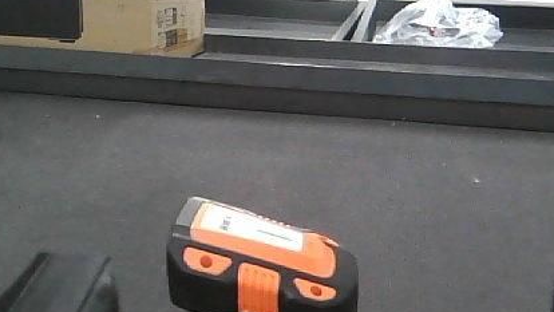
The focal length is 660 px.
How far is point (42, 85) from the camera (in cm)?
107.4
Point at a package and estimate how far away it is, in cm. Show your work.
Position in the image: (431, 22)
Edges: (391, 19), (497, 25)
Apparent size = sqrt((497 - 391)**2 + (25 - 19)**2) = 106 px
Actual size ~ 27.4 cm
Distance = focal length * actual size / apparent size = 660 * 27.4 / 106 = 170.6 cm
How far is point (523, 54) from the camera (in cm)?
116.6
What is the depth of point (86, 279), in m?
0.101
